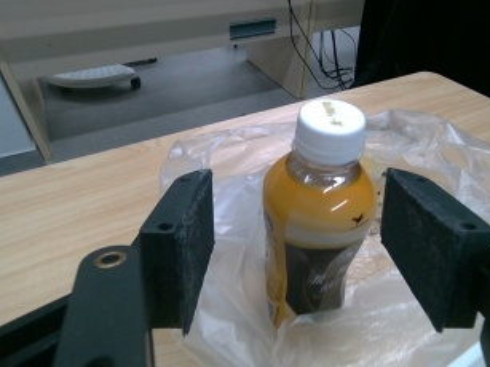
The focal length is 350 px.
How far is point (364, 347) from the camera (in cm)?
15.0
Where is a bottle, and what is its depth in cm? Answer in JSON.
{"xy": [320, 216], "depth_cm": 15.5}
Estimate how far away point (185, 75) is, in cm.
190.8
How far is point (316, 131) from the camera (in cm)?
14.3
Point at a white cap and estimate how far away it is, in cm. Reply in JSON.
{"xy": [329, 130], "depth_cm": 14.1}
